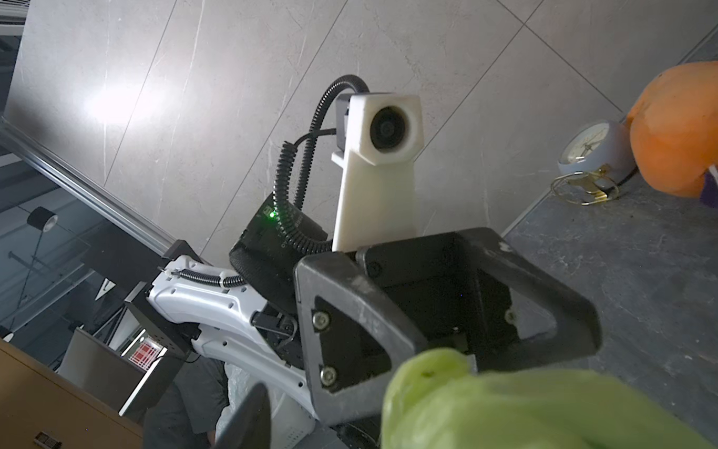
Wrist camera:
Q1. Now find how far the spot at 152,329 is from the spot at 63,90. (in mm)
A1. 545

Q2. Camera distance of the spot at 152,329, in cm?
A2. 42.5

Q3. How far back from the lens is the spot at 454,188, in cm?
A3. 65.6

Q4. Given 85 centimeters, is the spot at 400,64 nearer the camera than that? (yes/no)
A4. yes

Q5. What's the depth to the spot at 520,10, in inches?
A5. 20.9

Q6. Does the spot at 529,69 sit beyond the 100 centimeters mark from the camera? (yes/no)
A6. no

